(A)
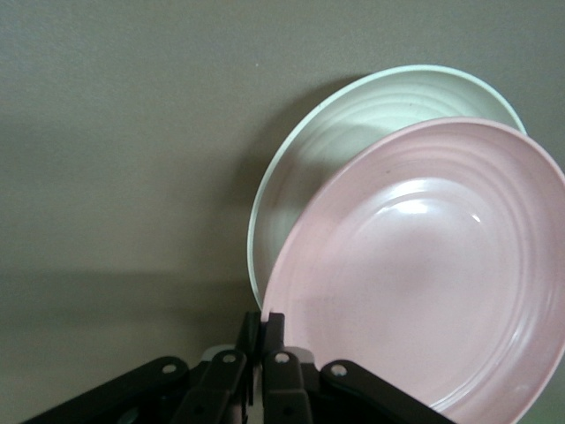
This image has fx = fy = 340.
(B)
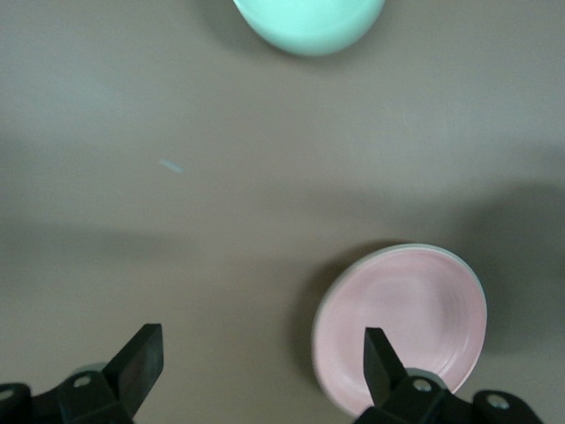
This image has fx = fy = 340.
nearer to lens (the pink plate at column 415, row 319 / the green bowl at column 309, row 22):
the green bowl
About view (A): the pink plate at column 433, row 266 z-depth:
186 mm
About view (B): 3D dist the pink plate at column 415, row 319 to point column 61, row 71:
429 mm
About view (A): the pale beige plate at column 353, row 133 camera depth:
197 mm
